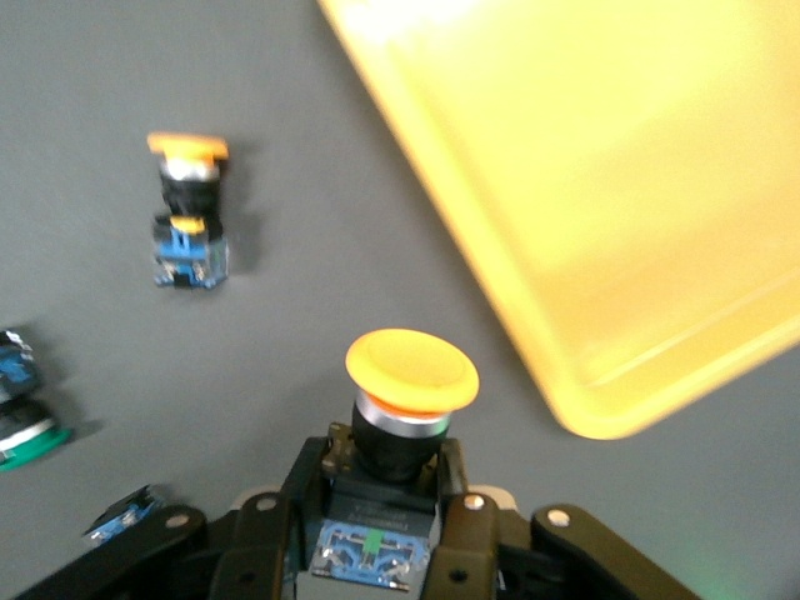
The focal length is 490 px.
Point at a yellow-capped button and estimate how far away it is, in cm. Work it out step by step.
Pixel: (415, 371)
Opposite edges: (346, 355), (477, 388)
Span in pixels = √((477 − 346)² + (388 − 355)²) = 135 px
Real span ≈ 3.9 cm
Distance from the camera = focal length × real span ÷ span in pixels = 490 × 3.9 ÷ 135 = 14.2 cm
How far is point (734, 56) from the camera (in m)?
0.275
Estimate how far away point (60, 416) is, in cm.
30.9
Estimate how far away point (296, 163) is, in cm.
27.9
